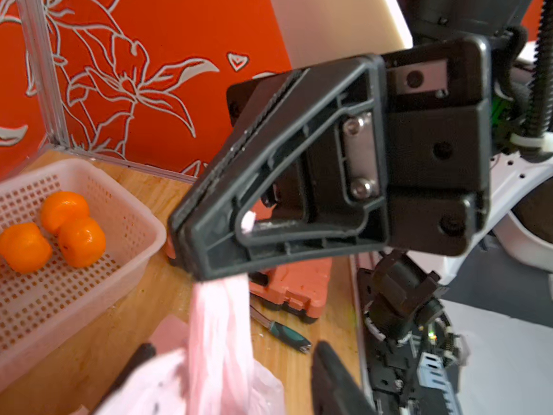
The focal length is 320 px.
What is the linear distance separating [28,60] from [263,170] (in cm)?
82.1

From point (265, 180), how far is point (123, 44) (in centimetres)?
70.4

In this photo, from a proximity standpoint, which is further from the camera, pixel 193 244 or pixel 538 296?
pixel 538 296

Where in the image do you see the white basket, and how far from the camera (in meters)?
[118,196], 0.509 meters

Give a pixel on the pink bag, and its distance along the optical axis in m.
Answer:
[216, 346], 0.092 m

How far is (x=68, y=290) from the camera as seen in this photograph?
472mm

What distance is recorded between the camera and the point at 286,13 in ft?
0.462

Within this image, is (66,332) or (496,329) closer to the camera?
(66,332)

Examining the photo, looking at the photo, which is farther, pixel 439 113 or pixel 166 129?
pixel 166 129

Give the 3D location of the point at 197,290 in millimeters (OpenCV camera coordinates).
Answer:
(-23, 22, 93)

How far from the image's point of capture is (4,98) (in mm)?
591

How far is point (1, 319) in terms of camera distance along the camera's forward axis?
416mm

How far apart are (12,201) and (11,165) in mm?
263

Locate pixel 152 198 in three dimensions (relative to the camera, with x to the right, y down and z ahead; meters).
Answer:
(-0.264, -0.018, 0.657)

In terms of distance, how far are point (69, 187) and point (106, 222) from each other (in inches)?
3.83

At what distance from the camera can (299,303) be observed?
0.510m

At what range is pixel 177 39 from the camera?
2.033 feet

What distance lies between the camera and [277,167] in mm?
100

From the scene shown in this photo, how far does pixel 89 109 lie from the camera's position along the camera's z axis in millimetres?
732
